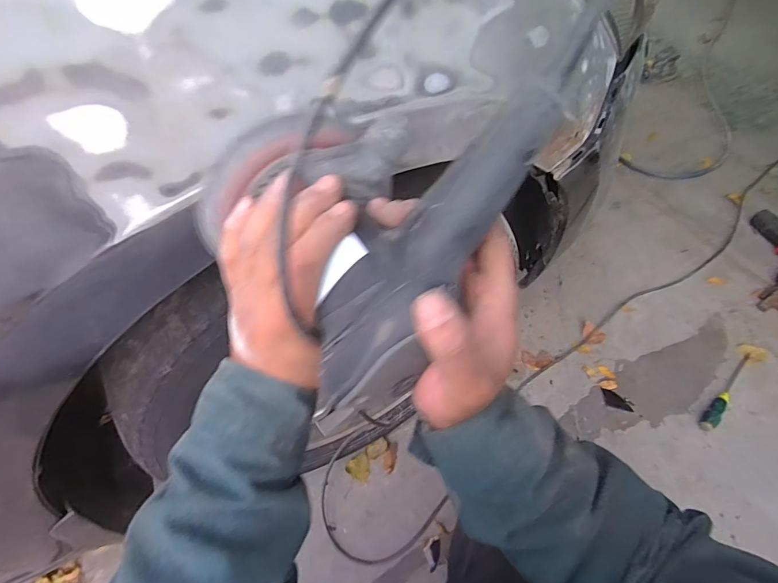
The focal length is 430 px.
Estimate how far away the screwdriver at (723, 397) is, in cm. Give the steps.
Edge pixels: (750, 358), (703, 429)
Actual span across the line of sight ~ 19.0 cm
Apparent span = sqrt((750 - 703)**2 + (429 - 358)**2) = 85 px
Distance from the camera = focal length * actual span / apparent span = 430 * 19.0 / 85 = 96.1 cm
